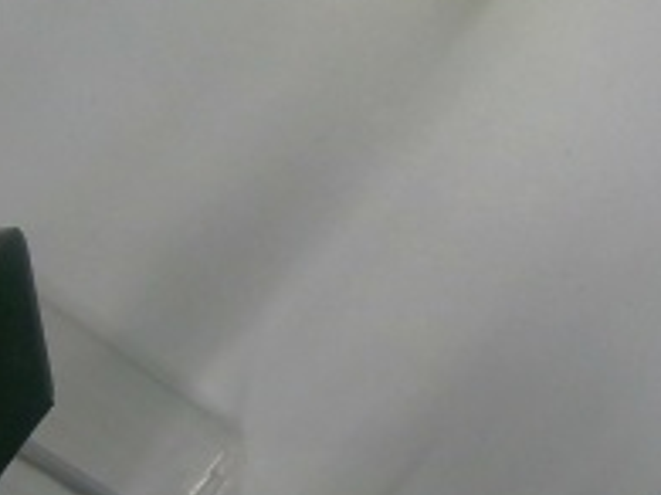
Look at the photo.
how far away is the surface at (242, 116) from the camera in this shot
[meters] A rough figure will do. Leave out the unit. 0.19
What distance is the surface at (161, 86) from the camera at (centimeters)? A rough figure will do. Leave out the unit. 19
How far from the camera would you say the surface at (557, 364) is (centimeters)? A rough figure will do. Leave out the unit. 21
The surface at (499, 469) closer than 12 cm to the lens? Nope
